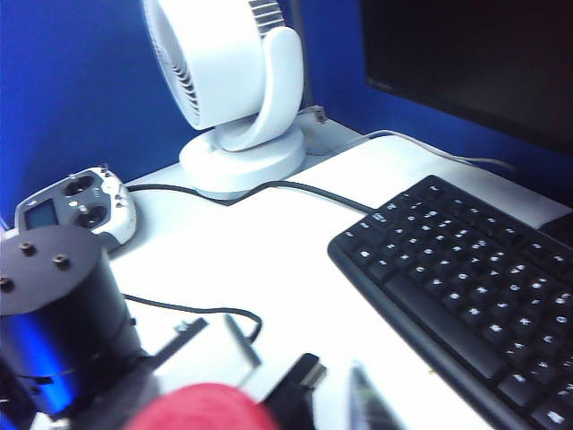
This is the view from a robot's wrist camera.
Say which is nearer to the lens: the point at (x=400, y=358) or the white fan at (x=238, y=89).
point at (x=400, y=358)

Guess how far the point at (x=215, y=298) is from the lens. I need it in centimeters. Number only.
40.2

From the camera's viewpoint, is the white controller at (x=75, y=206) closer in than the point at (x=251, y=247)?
no

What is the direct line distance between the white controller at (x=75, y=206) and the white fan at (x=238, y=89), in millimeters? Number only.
285

